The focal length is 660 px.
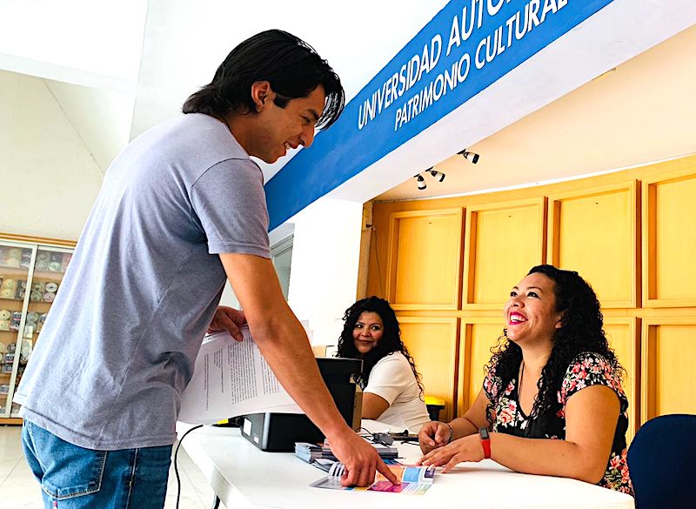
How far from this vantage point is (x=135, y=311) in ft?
3.27

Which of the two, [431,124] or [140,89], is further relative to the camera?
[140,89]

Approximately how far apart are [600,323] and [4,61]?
3.78 metres

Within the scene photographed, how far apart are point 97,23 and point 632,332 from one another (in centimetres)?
353

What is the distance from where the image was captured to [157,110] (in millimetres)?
4680

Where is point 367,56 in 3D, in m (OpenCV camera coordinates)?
(0.10, -0.98, 3.30)

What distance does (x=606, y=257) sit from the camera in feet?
12.6

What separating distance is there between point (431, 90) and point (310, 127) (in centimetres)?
157

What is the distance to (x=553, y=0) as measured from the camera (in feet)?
6.47

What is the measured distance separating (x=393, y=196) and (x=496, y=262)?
94 centimetres

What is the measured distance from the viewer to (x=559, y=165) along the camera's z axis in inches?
155

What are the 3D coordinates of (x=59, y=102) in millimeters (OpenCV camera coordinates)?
(-3605, -1903, 8305)

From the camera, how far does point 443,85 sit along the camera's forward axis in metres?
2.62

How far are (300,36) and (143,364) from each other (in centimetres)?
268

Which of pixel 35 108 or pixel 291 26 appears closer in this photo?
pixel 291 26

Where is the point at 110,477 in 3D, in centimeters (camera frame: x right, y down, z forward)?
(-34, 32, 96)

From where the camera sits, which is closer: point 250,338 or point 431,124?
point 250,338

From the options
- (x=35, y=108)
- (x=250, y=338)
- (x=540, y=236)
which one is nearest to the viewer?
(x=250, y=338)

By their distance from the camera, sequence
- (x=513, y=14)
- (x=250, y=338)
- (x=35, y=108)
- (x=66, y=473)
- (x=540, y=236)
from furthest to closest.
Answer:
(x=35, y=108) → (x=540, y=236) → (x=513, y=14) → (x=250, y=338) → (x=66, y=473)

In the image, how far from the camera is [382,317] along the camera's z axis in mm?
3518

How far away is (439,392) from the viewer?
4.58 m

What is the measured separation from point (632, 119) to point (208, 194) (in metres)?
2.77

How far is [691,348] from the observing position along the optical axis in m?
3.41
